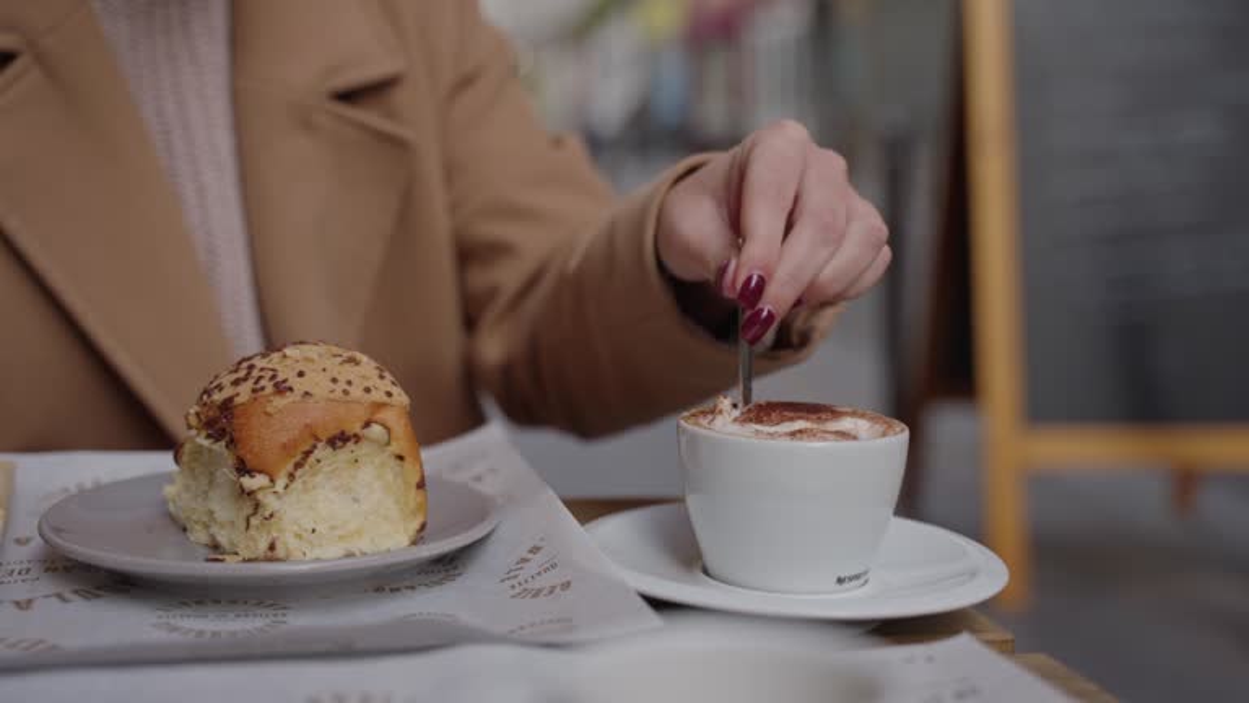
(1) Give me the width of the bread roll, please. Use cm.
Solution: 9.8
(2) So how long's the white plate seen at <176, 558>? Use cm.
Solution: 17.7
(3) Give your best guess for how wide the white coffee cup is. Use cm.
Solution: 8.0
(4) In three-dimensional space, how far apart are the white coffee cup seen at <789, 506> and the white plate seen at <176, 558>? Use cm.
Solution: 23.6
